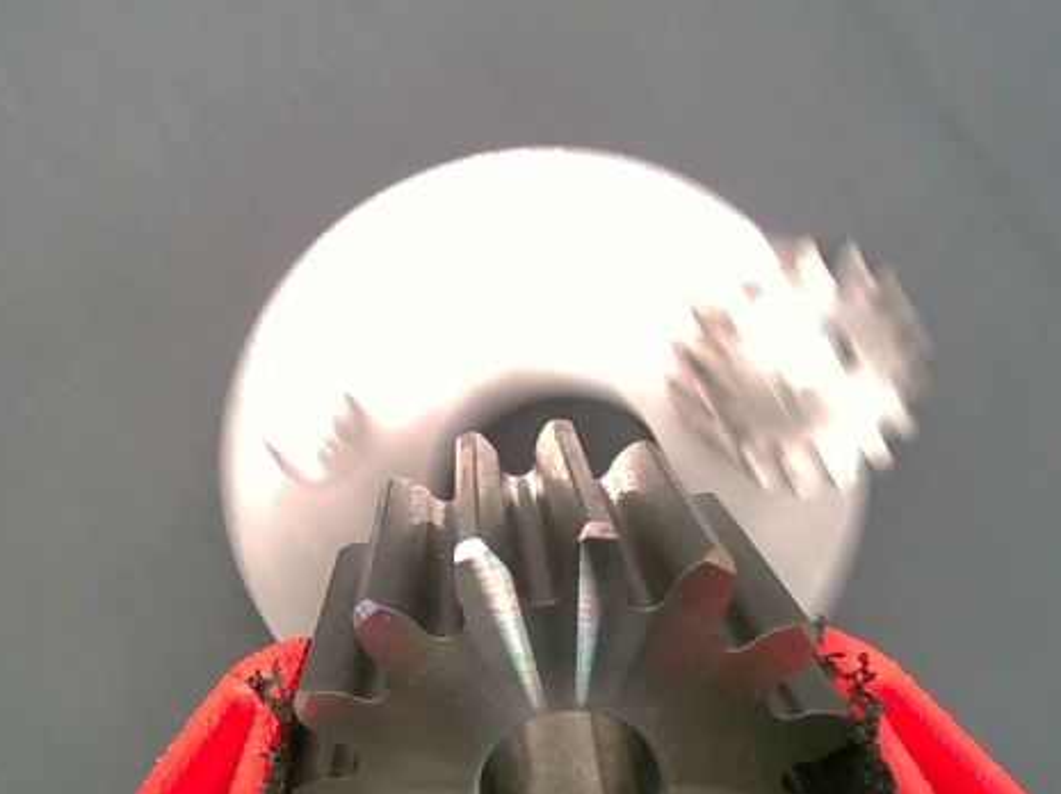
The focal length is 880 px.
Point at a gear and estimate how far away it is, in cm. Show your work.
Location: (562, 706)
Edge pixels: (300, 694), (842, 708)
Apparent span = √((842 - 300)² + (708 - 694)²) = 542 px
Real span ≈ 4.6 cm
Depth = focal length × real span / apparent span = 880 × 4.6 / 542 = 7.5 cm
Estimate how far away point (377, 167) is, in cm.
17.7
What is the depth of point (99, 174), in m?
0.17
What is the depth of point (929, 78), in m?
0.18
